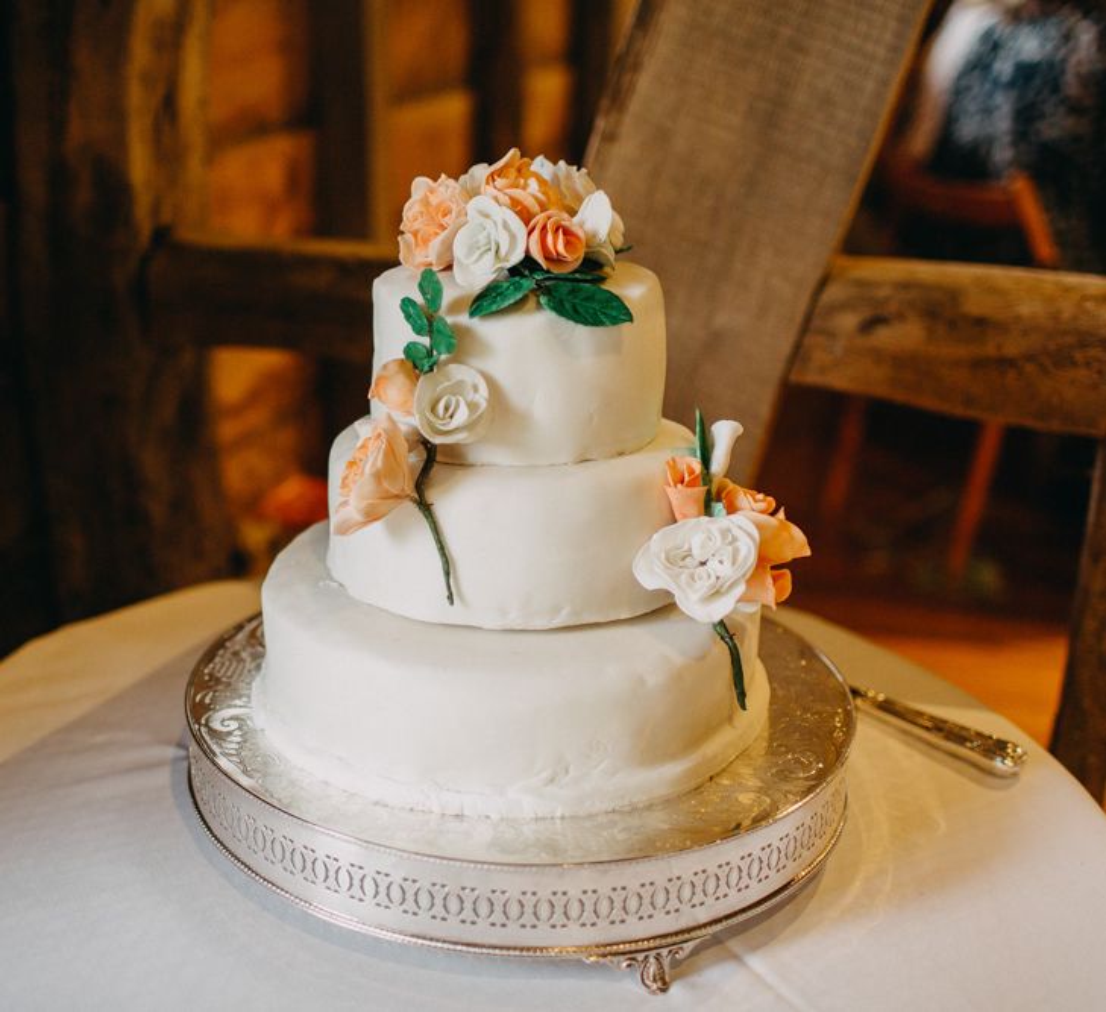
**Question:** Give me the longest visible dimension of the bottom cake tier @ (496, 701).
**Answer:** 259 millimeters

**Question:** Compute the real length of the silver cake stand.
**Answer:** 320 millimeters

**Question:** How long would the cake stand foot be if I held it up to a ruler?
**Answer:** 55 millimeters

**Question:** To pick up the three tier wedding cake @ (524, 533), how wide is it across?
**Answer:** 259 millimeters

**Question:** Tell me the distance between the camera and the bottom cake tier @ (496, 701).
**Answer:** 977 millimeters

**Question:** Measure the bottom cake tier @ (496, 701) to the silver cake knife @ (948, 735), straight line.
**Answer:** 329 millimeters

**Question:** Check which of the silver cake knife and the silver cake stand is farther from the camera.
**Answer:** The silver cake knife

